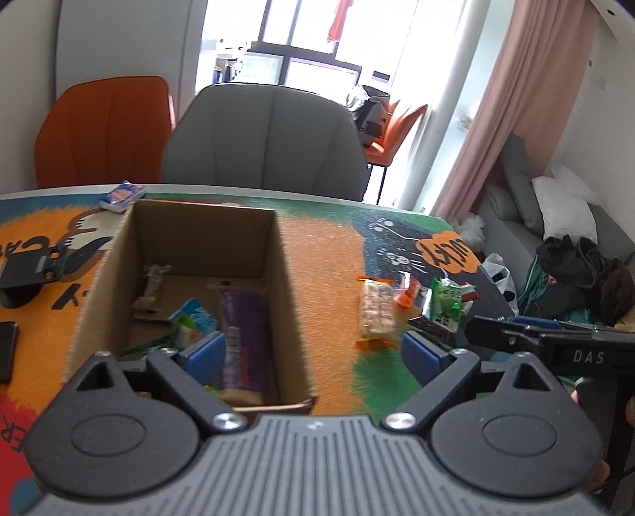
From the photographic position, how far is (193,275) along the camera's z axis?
32.7 cm

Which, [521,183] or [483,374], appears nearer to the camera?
[483,374]

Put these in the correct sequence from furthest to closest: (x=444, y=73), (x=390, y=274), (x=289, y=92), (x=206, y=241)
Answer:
(x=444, y=73) > (x=289, y=92) > (x=390, y=274) > (x=206, y=241)

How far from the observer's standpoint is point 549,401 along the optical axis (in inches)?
2.15

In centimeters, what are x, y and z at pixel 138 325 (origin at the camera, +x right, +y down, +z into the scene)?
(-18.2, 6.1, 26.2)

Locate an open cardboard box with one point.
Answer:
(274, 254)

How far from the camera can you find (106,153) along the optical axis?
66.0 centimetres

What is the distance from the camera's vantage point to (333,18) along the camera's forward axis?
1.823m

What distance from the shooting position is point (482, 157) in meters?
1.631

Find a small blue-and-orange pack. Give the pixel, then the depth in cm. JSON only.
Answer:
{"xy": [122, 195], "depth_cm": 40.3}

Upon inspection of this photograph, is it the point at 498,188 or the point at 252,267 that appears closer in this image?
the point at 252,267

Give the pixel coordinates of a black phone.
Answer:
[8,349]

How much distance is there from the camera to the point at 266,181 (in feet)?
2.294

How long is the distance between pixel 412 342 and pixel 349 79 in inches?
131.41

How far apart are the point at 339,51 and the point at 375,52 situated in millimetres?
383

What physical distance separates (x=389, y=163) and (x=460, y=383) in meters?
2.017

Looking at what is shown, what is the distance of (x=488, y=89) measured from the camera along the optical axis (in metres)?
1.367

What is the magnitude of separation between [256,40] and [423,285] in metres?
3.019

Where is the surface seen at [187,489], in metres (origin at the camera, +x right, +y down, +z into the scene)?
(-0.022, 0.039, 0.038)

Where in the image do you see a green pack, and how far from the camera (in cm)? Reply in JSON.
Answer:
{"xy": [446, 303], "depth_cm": 33.2}

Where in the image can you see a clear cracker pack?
(375, 310)

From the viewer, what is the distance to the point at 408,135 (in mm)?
1907
